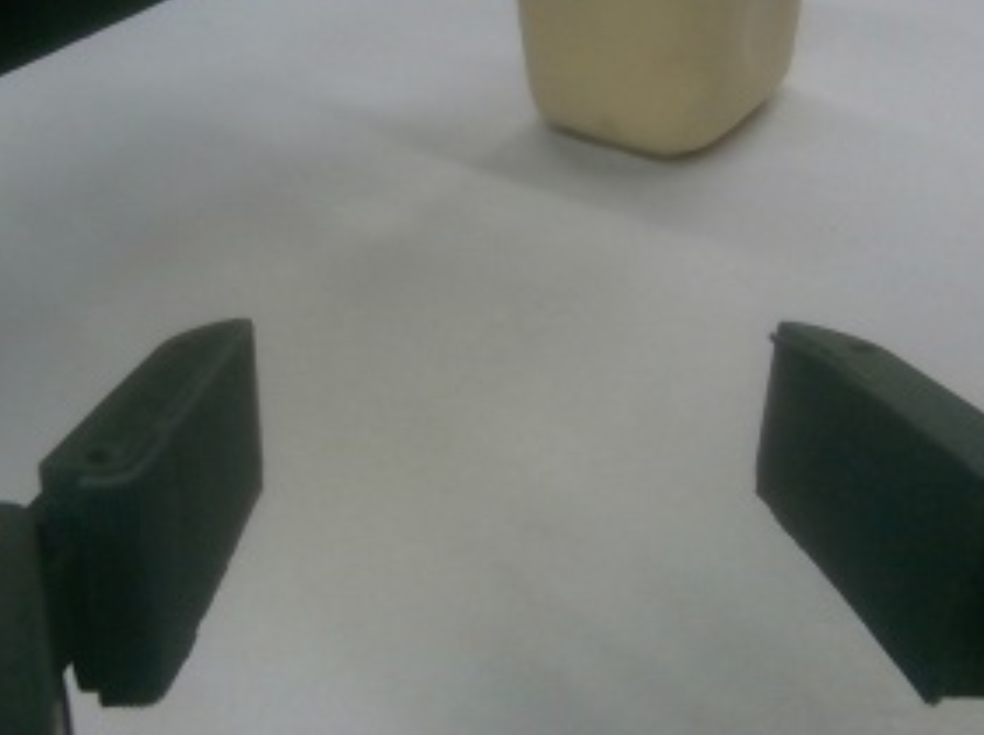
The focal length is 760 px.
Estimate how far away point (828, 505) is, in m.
0.09
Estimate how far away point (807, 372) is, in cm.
9.0
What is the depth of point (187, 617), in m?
0.08
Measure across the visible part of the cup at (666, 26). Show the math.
True span ~ 9.8 cm
Edge pixels: (523, 26), (796, 26)
Apparent span = 796 - 523 = 273 px
